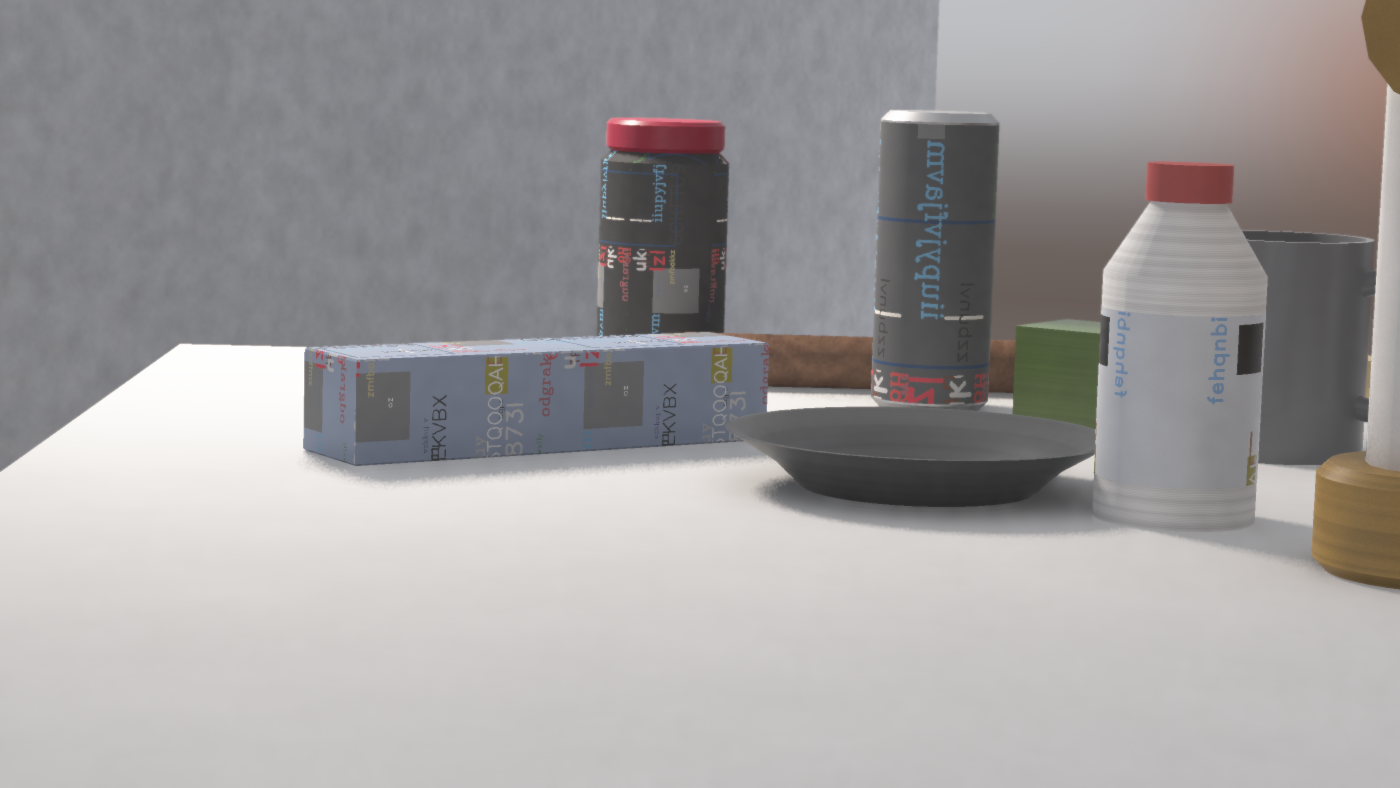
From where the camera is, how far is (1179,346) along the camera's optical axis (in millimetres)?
970

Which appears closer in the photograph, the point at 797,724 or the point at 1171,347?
the point at 797,724

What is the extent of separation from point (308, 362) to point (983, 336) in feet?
1.08

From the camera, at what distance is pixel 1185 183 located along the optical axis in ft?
3.20

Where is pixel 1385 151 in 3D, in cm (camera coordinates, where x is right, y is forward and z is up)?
(21.6, 89.7, 7.7)

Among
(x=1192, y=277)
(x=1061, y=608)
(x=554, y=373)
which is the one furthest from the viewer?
(x=554, y=373)

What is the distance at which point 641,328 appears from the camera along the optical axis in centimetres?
137.3

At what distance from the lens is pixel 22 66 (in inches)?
168.88

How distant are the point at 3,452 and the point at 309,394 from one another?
11.017 ft

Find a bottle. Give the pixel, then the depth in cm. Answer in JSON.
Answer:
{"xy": [1181, 361], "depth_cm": 97.0}

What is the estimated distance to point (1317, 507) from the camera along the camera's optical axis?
2.976 ft

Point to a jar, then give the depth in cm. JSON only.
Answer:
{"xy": [662, 227], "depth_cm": 136.5}

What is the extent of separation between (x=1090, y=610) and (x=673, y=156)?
573 millimetres

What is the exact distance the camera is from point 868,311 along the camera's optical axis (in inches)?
251.12

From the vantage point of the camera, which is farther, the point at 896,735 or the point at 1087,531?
the point at 1087,531

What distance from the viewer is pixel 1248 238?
3.940 feet

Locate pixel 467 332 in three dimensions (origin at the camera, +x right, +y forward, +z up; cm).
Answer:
(-42.7, 521.9, 11.3)

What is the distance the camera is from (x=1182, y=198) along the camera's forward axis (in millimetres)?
977

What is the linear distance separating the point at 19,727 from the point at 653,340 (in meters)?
0.53
